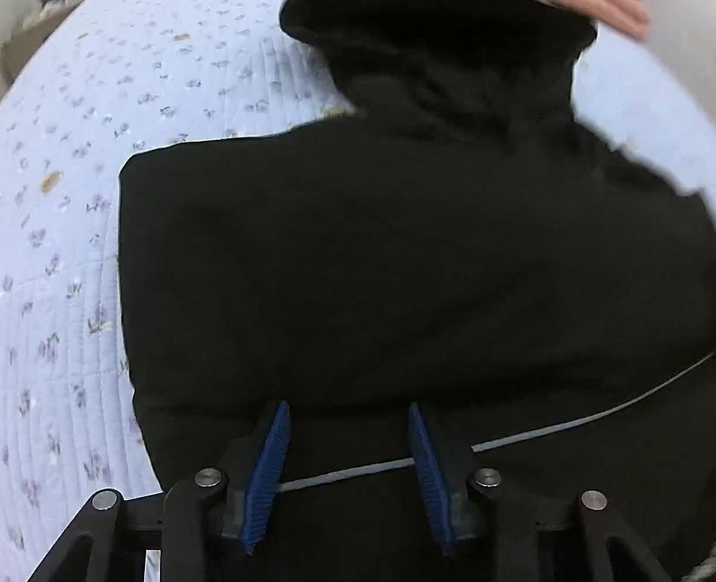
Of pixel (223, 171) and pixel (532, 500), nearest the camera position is pixel (532, 500).
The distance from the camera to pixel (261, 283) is 13.2 centimetres.
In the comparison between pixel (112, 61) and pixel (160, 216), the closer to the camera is pixel (160, 216).
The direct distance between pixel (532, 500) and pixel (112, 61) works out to 47.2 centimetres.
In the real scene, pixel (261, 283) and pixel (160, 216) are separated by 5.8 centimetres, point to point.
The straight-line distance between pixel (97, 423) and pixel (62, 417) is 2.5 centimetres.
